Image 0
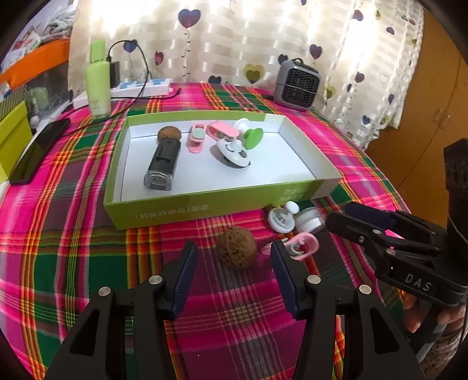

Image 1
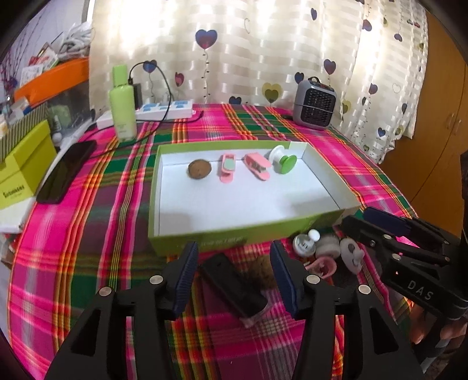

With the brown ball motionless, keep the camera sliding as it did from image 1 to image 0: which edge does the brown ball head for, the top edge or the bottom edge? the bottom edge
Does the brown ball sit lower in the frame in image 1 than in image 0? no
